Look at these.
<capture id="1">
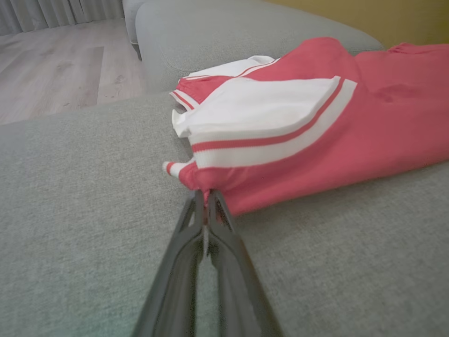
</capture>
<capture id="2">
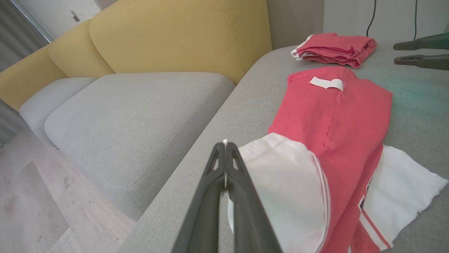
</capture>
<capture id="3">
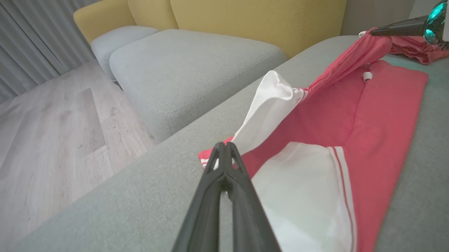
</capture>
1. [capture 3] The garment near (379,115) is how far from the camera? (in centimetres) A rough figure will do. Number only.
24
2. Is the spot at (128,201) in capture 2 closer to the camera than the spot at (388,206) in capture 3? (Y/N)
N
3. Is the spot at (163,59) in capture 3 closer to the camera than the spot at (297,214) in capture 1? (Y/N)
N
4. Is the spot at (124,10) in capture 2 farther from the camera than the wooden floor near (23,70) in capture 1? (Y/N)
N
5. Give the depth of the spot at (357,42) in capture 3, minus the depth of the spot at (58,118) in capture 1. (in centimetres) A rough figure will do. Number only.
7
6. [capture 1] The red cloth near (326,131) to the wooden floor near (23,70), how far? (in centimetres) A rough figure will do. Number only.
205
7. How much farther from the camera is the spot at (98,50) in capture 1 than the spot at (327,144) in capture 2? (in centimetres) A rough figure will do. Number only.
150
